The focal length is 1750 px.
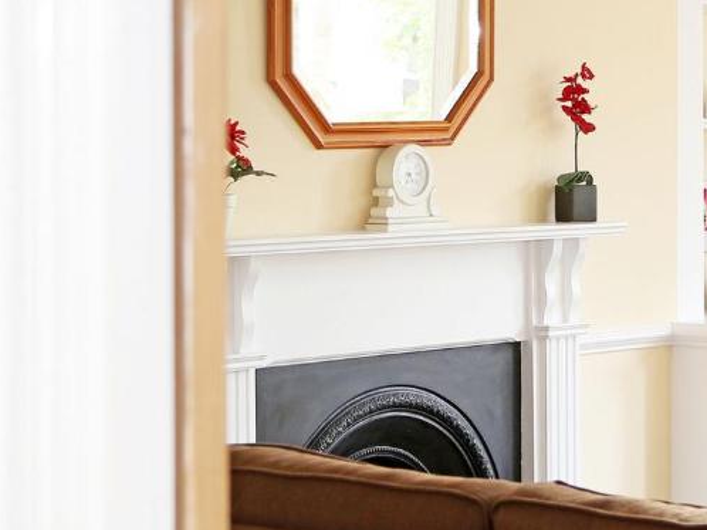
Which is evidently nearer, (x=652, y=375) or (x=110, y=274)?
(x=110, y=274)

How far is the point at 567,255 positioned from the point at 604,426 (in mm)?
590

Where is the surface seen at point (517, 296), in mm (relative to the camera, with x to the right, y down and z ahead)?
(487, 94, 5205)

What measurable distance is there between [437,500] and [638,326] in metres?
3.06

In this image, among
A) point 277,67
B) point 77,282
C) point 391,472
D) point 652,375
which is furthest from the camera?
point 652,375

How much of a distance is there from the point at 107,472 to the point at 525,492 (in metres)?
1.48

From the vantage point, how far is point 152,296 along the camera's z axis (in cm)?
116

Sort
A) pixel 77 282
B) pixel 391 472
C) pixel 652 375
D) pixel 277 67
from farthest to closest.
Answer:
pixel 652 375
pixel 277 67
pixel 391 472
pixel 77 282

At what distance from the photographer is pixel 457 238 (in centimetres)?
492

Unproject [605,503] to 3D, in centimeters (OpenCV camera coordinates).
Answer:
(36, 34, 248)

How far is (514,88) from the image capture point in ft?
17.0

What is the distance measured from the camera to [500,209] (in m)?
5.18

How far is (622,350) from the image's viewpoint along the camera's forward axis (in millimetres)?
5504

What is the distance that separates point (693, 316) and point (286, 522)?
319 centimetres

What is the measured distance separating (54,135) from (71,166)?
0.02 meters

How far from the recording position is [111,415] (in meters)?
1.14

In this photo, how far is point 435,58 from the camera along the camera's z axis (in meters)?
4.98

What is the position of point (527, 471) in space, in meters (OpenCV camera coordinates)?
(0.52, 0.62, 5.26)

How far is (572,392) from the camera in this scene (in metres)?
5.27

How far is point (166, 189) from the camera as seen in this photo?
1171 mm

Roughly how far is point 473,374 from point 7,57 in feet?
13.4

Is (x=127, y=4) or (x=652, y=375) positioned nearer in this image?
(x=127, y=4)

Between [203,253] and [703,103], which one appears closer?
[203,253]
